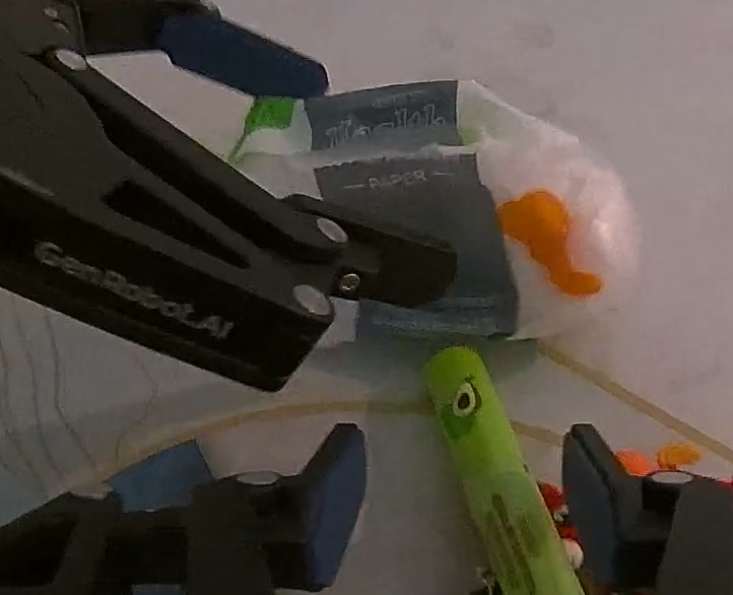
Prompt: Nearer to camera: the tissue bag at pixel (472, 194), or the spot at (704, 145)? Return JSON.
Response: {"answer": "tissue bag at pixel (472, 194)"}

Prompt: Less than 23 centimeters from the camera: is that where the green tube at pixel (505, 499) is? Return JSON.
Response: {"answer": true}

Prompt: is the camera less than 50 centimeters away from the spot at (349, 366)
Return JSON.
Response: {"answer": true}

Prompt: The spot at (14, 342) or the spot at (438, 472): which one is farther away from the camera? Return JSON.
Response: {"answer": "spot at (14, 342)"}

